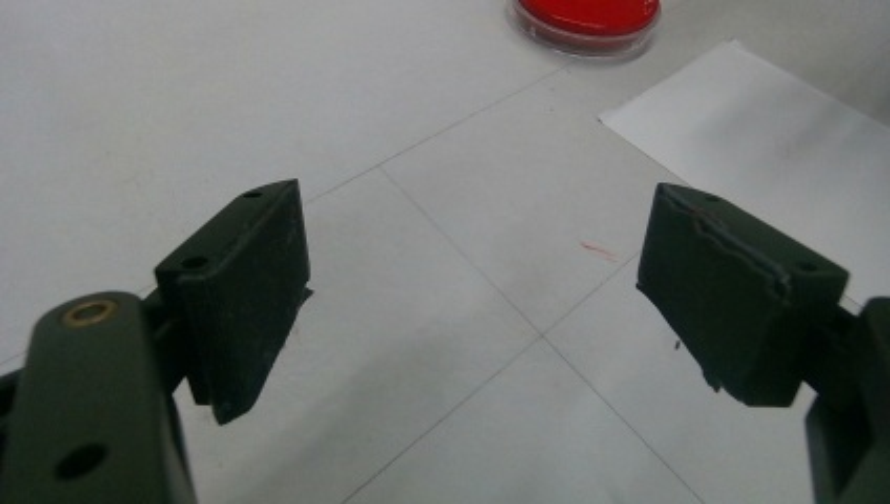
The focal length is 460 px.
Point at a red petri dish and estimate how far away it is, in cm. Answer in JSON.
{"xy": [595, 28], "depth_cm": 21.8}
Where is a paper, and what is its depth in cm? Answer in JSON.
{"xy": [752, 135], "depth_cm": 20.4}
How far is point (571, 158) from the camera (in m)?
0.19
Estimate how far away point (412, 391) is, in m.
0.13
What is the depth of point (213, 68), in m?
0.21
